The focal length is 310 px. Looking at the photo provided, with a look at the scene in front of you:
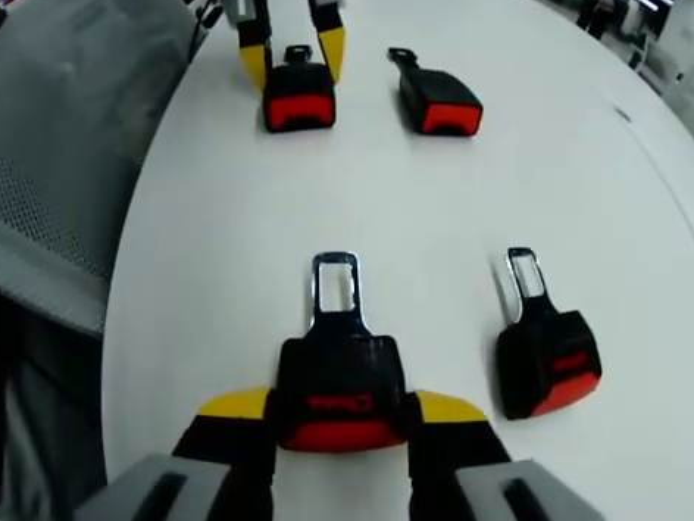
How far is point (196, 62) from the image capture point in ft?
0.874

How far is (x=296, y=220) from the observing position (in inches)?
6.60

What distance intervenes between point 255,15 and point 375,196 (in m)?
0.170

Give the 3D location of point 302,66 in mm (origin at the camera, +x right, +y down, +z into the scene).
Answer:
(-32, -147, 202)

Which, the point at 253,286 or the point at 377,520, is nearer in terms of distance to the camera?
the point at 377,520

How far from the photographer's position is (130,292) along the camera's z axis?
141 millimetres

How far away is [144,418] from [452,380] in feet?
0.481

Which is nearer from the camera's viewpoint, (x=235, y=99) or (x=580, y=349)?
(x=580, y=349)

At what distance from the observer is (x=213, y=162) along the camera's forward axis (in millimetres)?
187

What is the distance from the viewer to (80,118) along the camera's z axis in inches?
6.05

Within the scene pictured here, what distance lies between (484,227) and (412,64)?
0.188m

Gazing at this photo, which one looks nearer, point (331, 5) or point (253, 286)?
point (253, 286)

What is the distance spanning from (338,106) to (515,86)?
21.5 centimetres

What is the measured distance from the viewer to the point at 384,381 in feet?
0.357

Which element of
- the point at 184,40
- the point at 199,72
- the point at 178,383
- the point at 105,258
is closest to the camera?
the point at 178,383

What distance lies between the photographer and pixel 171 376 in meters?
0.123

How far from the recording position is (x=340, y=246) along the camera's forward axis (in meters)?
0.161

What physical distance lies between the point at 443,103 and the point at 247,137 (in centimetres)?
13.7

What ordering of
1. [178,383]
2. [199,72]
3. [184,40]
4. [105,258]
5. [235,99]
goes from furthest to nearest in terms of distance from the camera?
[184,40] > [199,72] > [235,99] > [105,258] > [178,383]

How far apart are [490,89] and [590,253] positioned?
0.625 feet

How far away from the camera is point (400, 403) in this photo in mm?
105

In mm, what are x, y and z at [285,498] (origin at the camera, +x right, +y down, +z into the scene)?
(-24, 101, 102)

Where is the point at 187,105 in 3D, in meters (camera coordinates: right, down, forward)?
(-0.138, -0.137, 0.222)
